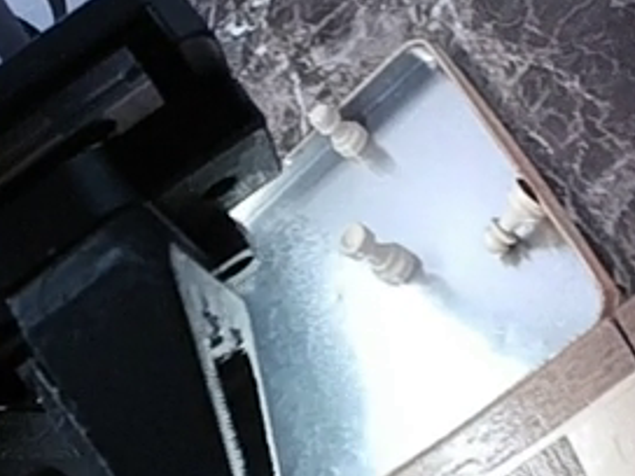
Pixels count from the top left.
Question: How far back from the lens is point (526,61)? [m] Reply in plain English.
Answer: The range from the camera to point (526,61) is 0.318m.

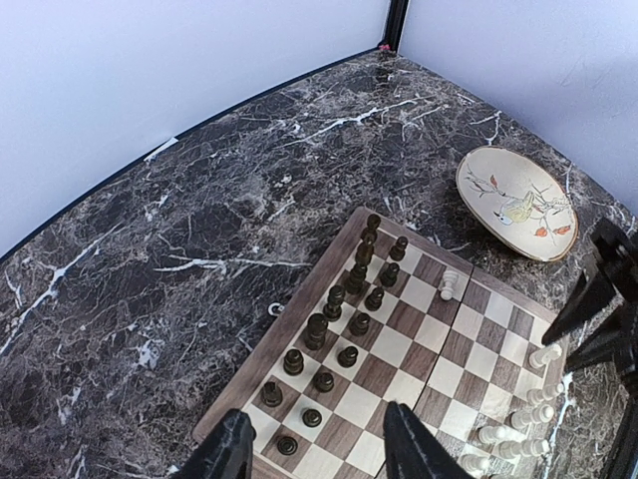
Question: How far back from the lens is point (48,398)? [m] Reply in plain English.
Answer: The range from the camera to point (48,398) is 0.253m.

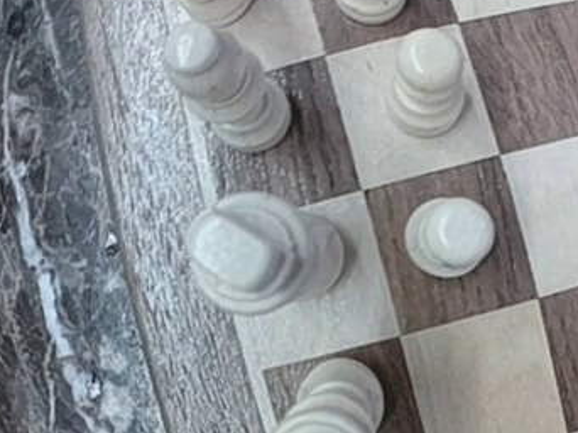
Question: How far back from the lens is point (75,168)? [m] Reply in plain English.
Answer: The range from the camera to point (75,168) is 0.156m.

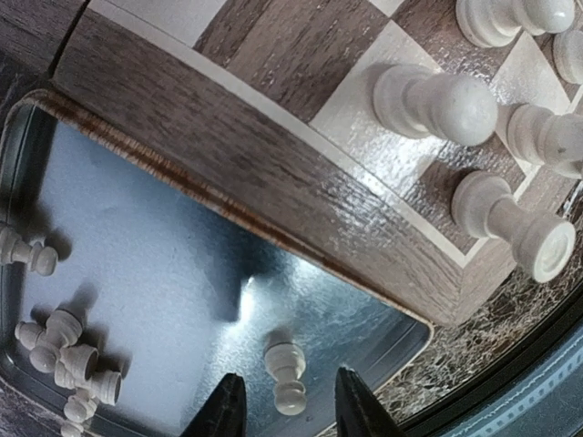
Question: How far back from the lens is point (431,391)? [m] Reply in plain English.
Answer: The range from the camera to point (431,391) is 0.147m.

